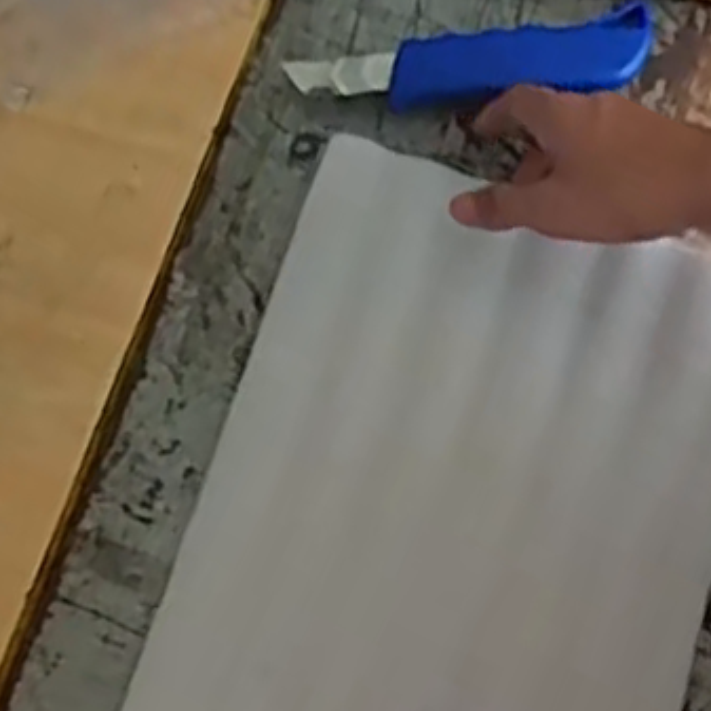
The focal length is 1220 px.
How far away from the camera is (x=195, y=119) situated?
621 millimetres

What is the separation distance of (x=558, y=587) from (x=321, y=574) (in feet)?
0.363

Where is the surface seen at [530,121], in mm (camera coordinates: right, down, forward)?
(79, -104, 549)

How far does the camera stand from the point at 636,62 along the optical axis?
1.979ft

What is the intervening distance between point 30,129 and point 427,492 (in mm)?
265

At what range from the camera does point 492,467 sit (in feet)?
1.887

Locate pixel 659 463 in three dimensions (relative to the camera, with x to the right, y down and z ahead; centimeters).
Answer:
(14.2, 5.0, 55.9)

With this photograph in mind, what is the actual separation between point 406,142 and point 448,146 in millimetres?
21

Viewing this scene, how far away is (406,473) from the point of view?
57.9 cm

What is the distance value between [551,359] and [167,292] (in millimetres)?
187

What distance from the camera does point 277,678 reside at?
1.811ft

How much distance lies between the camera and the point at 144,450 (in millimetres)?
591

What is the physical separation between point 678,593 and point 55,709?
28.8cm

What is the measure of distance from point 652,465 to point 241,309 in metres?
0.210

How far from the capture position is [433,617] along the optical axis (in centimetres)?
56.4

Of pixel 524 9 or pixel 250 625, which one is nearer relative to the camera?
pixel 250 625

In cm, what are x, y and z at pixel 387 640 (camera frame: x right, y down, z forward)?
(1.5, 13.2, 56.1)

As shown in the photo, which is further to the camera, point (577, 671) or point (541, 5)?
point (541, 5)

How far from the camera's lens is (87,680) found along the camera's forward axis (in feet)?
1.854

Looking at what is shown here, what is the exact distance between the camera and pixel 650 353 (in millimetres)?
561
